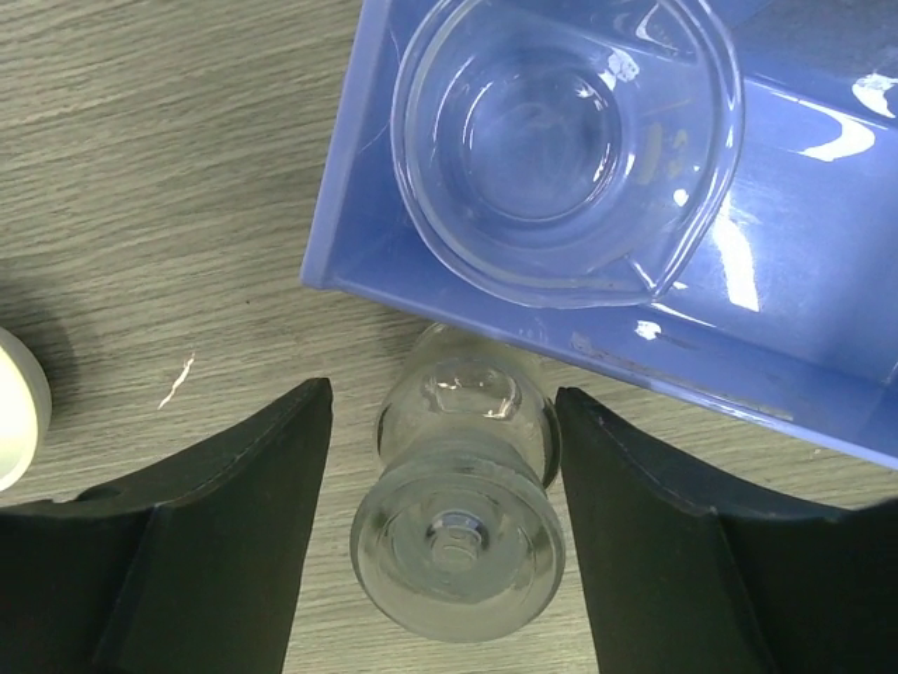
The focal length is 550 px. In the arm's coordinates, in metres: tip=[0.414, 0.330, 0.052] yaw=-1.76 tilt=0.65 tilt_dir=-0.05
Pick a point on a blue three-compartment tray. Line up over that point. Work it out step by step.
Blue three-compartment tray: pixel (775, 330)
Going straight down, the gripper lands at: (440, 402)
Offset right in the picture ≈ 0.100 m
Offset up in the picture ≈ 0.015 m
Picture right, in the arm's axes = (cos(yaw), sin(yaw)) = (cos(-1.76), sin(-1.76)) = (-0.188, -0.982)
Picture up, in the arm's axes = (-sin(yaw), cos(yaw)) = (0.982, -0.188)
Move = offset right * picture right + offset up * picture up = 0.100 * (-0.188, -0.982) + 0.015 * (0.982, -0.188) = (-0.004, -0.101) m
Goal = tip + move = (0.414, 0.330) + (-0.004, -0.101) = (0.410, 0.229) m
Distance to move = sqrt((-0.004)^2 + (-0.101)^2) = 0.101 m
Lined up before moving (within 0.02 m)? 0.101 >= 0.02, so no
